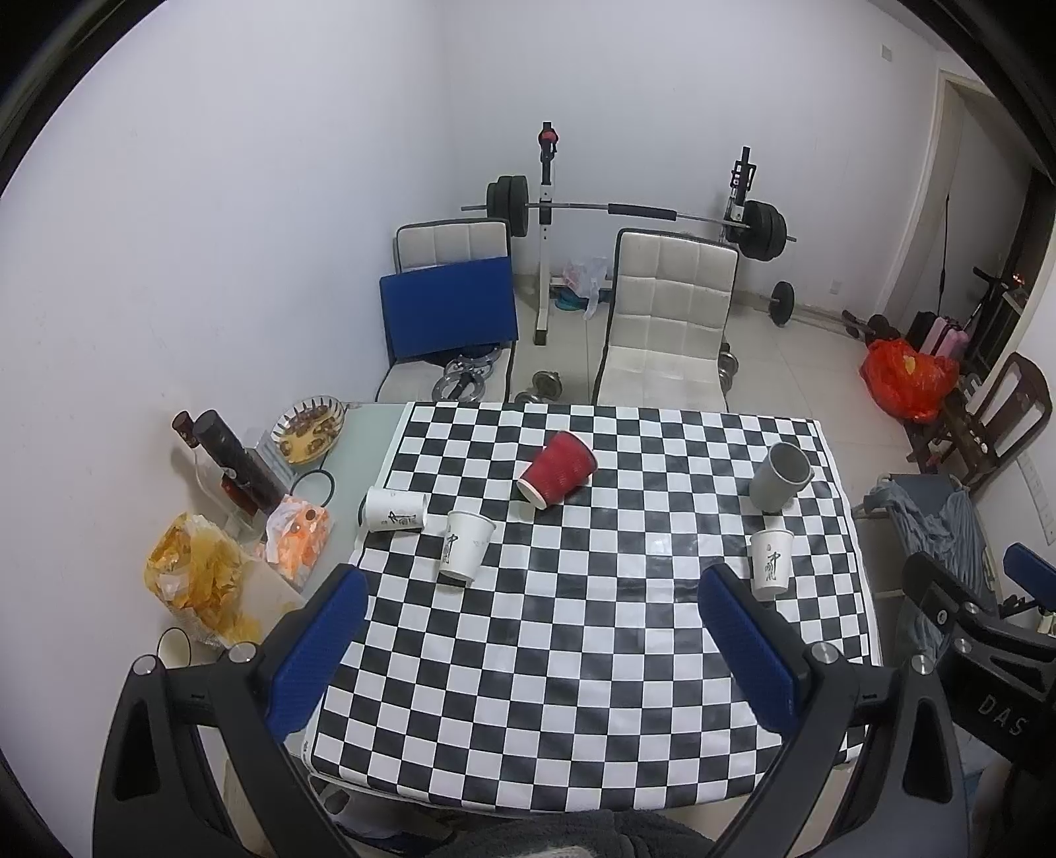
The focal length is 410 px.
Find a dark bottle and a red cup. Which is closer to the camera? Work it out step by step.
Dark bottle: at (231, 456), depth ≈ 49.2 cm
Red cup: at (558, 467), depth ≈ 61.8 cm
Depths: 49.2 < 61.8
Closer: dark bottle
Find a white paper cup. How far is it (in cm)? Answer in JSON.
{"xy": [395, 510], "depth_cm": 59.0}
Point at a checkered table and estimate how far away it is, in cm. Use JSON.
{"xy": [594, 647], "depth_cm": 50.8}
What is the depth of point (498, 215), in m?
1.652
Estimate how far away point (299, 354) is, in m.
0.816
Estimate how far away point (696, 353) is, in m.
1.312
